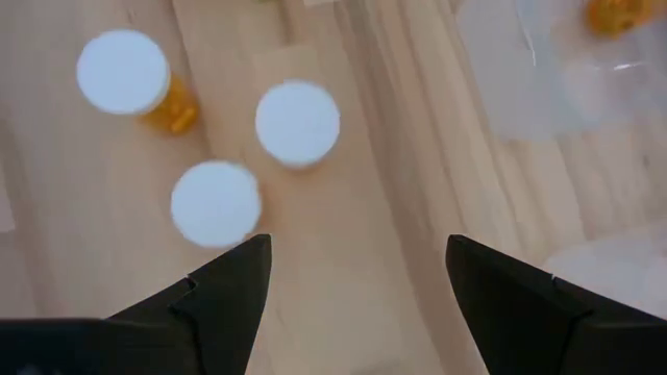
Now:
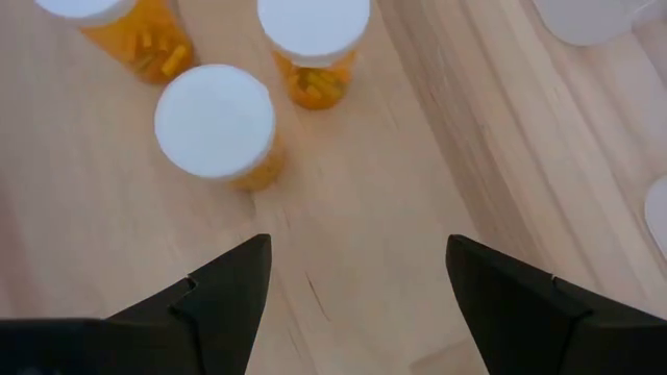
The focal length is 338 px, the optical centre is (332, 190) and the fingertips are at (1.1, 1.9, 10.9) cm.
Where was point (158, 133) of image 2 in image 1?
[174, 212]
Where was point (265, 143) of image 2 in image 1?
[253, 225]
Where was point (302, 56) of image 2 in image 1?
[285, 162]
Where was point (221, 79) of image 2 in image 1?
[221, 176]
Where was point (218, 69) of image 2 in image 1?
[220, 165]
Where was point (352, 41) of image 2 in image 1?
[325, 153]
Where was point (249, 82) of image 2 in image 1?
[242, 176]
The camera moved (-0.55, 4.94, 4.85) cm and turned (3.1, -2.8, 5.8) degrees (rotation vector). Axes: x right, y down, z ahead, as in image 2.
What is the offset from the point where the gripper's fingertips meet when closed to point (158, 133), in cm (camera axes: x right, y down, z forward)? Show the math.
Match in image 1: (174, 212)
Lens distortion: small
Corrected for the turn = (174, 212) rotated by (-3.1, 2.8, -5.8) degrees = (197, 245)
Shift in y = 245 - 133 = 112 px
Pixels from centre = 245 - 190 = 55 px
Depth = (focal length * move down - pixels from centre * move ahead) / shift = (338 * 4.94 - 55 * 4.85) / 112 = (1669.72 - 266.75) / 112 = 1402.97 / 112 = 12.5 cm
Right of the camera = (x - centre x) * depth / focal length = (158 - 332) * 12.5 / 338 = -6.4 cm
Down from the camera = (y - centre y) * depth / focal length = (133 - 190) * 12.5 / 338 = -2.1 cm
Offset = (right, down, depth) - fingertips = (-6.4, -2.1, 12.5) - (1.1, 1.9, 10.9) = (-7.5, -4.0, 1.6) cm
If I closed now, would that point be between the fingertips? no
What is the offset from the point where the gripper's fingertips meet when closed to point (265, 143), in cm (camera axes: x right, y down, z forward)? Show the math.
Match in image 1: (253, 225)
Lens distortion: small
Corrected for the turn = (253, 225) rotated by (-3.1, 2.8, -5.8) degrees = (275, 250)
Shift in y = 250 - 143 = 107 px
Pixels from centre = 250 - 190 = 60 px
Depth = (focal length * move down - pixels from centre * move ahead) / shift = (338 * 4.94 - 60 * 4.85) / 107 = (1669.72 - 291) / 107 = 1378.72 / 107 = 12.9 cm
Right of the camera = (x - centre x) * depth / focal length = (265 - 332) * 12.9 / 338 = -2.6 cm
Down from the camera = (y - centre y) * depth / focal length = (143 - 190) * 12.9 / 338 = -1.8 cm
Offset = (right, down, depth) - fingertips = (-2.6, -1.8, 12.9) - (1.1, 1.9, 10.9) = (-3.7, -3.7, 2.0) cm
If I closed now, would that point be between the fingertips? no
